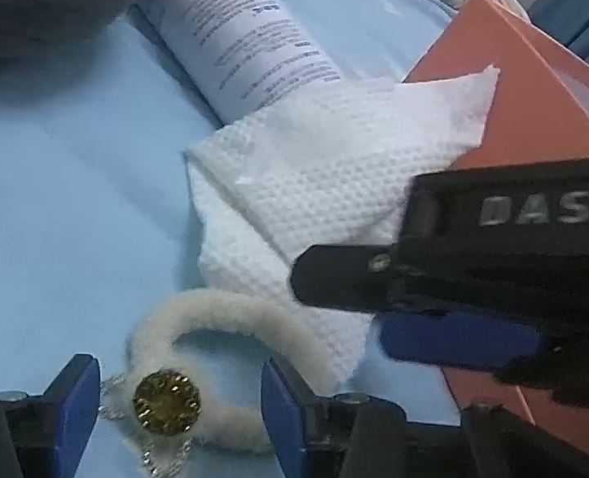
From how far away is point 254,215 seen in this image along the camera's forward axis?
0.23m

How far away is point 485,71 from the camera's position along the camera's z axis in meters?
0.26

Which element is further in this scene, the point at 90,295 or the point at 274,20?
the point at 274,20

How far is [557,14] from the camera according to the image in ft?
7.15

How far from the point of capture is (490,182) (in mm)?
111

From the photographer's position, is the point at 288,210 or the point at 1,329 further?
the point at 288,210

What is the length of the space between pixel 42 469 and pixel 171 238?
0.440 feet

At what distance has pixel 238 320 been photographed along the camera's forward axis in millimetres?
202

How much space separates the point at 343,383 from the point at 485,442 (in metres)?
0.14

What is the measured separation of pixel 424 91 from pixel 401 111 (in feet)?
0.07

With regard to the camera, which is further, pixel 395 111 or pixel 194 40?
pixel 194 40

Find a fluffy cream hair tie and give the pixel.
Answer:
[233,320]

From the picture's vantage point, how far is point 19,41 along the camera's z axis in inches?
7.47

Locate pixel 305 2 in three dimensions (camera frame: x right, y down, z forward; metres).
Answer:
(0.012, -0.172, 0.424)

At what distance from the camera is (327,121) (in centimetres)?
24.0

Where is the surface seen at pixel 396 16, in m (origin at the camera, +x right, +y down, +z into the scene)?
(0.098, -0.199, 0.526)

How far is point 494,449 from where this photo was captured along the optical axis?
0.09 m

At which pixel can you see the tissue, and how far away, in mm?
(314,181), 230 mm

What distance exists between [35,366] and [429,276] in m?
0.11
